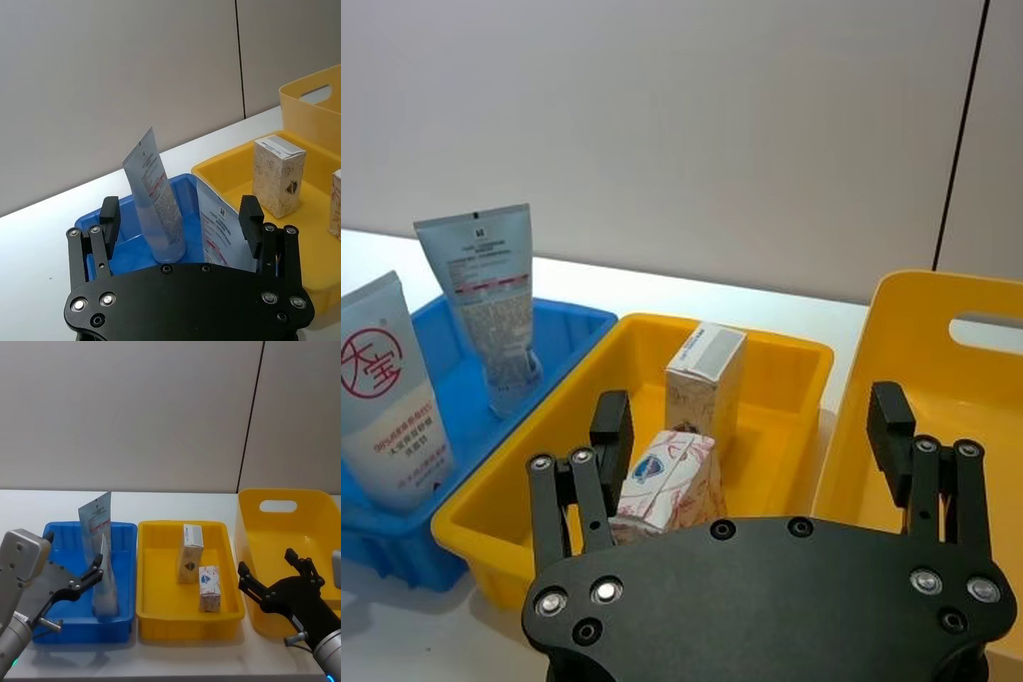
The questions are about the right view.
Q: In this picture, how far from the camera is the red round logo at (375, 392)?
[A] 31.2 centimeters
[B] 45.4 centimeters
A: [A]
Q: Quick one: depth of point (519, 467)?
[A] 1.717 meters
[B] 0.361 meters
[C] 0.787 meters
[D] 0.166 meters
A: [B]
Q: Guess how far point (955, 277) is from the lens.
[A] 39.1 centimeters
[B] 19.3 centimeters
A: [A]
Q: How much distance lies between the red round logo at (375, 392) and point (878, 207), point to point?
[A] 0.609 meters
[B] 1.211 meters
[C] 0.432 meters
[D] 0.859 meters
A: [C]
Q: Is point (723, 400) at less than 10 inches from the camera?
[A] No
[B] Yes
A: [A]
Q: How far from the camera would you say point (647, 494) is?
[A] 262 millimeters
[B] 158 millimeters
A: [A]
